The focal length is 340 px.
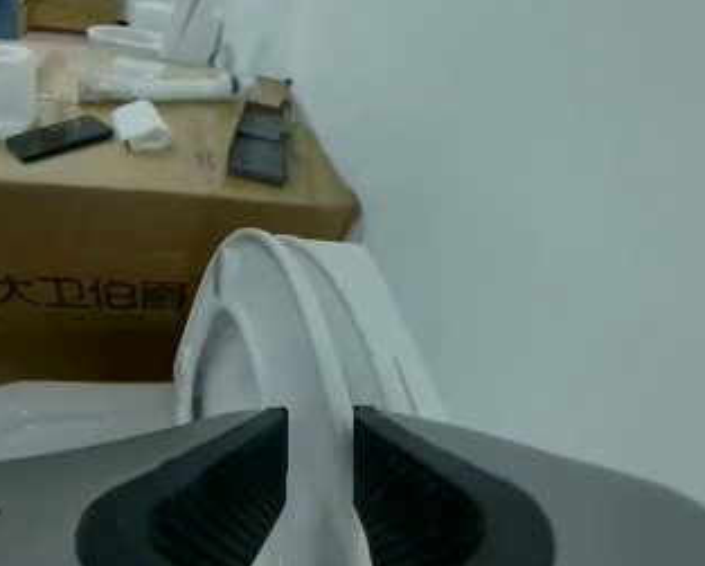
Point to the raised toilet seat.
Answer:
(266,350)

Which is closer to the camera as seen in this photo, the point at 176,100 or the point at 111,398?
the point at 111,398

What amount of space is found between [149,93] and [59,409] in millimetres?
586

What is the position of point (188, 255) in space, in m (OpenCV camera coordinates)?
(-0.263, -0.040, 0.504)

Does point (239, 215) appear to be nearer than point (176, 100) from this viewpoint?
Yes

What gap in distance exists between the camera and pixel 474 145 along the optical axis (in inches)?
14.24

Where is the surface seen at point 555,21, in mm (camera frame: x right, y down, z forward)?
(209, -251, 256)

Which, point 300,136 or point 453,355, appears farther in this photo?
point 300,136

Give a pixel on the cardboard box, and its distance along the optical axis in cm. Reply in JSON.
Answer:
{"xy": [93, 278], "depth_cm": 46.4}

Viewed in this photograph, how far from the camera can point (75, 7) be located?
1.948 m

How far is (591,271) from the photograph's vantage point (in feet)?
0.855

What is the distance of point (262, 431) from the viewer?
3.87 inches

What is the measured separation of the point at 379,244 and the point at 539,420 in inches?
12.67

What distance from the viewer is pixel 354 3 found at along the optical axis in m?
0.567

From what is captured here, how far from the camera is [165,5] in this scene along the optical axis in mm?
1991

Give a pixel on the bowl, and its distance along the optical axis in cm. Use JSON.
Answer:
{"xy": [25, 427], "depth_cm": 36.8}

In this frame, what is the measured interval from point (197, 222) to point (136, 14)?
289.9 cm

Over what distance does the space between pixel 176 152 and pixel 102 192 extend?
15.1 centimetres

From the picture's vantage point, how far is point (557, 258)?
0.287 metres

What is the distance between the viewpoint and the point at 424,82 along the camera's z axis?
419mm
